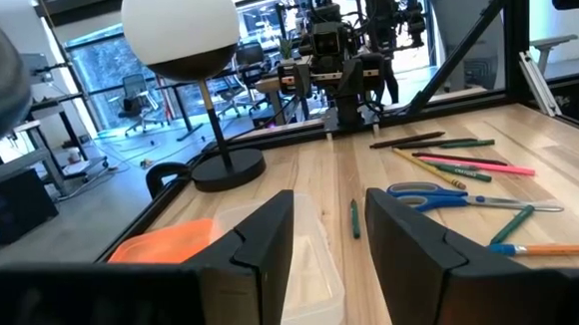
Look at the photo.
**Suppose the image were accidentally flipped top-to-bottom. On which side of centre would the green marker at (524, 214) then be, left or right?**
right

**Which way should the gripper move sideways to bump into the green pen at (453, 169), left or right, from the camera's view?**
right

